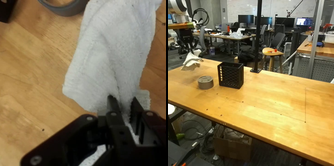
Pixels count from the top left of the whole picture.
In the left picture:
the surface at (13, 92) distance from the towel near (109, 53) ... 27.0 centimeters
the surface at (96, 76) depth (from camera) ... 16.0 centimeters
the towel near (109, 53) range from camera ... 15.2 centimeters
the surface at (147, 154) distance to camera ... 8.7 centimeters
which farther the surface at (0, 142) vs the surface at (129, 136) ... The surface at (0, 142)
